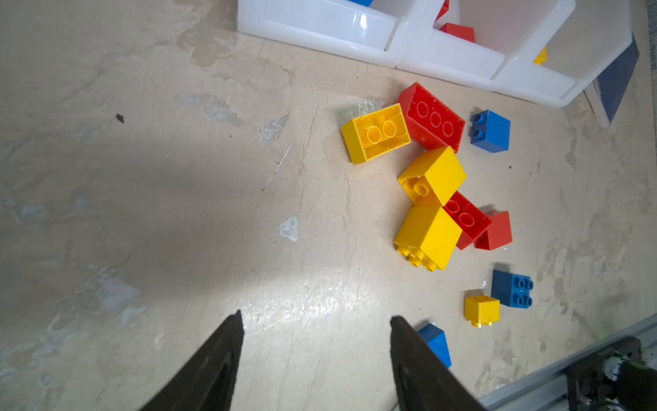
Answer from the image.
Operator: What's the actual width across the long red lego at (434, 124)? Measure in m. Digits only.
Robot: 0.039
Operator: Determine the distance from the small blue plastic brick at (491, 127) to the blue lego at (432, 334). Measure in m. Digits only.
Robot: 0.202
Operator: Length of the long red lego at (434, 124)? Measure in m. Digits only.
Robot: 0.070
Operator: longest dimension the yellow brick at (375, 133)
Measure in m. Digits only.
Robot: 0.053
